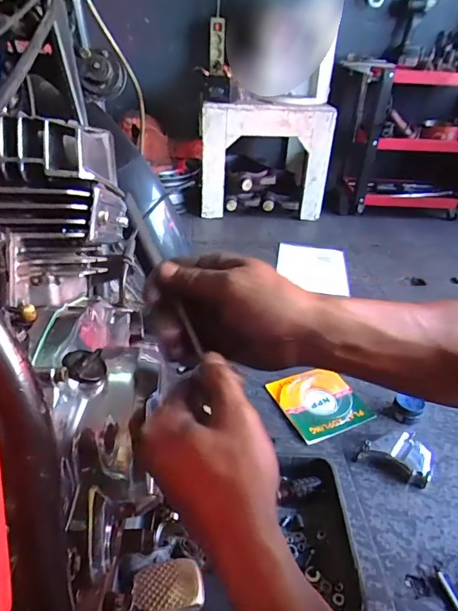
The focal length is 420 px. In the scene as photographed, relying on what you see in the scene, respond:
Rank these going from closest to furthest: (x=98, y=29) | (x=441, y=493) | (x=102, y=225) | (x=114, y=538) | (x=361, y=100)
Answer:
(x=114, y=538)
(x=102, y=225)
(x=98, y=29)
(x=441, y=493)
(x=361, y=100)

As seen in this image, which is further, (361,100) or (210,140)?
(361,100)

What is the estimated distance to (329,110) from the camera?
147.3cm

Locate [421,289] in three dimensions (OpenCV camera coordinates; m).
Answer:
(0.595, -0.048, 1.302)

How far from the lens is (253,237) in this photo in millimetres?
1542

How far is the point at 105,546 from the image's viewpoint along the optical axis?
1.010 feet

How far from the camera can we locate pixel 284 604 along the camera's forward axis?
0.215m

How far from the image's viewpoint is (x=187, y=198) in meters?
1.706

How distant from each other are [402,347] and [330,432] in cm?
57.8

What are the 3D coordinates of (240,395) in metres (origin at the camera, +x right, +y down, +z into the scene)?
(0.007, 0.058, 0.272)

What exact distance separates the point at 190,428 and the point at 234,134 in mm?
1419

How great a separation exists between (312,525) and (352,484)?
11.7cm

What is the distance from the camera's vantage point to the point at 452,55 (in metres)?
1.605

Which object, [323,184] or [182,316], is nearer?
[182,316]

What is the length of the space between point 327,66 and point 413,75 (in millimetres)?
544

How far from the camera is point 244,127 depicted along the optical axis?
4.852 ft

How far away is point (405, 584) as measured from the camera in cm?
62.9

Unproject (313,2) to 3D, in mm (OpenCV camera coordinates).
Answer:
(341, -1220, 1742)

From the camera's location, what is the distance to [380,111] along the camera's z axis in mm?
1568

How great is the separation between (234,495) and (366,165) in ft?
5.277

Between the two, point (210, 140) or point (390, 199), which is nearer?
point (210, 140)

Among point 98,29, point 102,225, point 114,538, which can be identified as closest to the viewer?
point 114,538

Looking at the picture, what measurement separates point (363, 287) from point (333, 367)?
105.9 centimetres
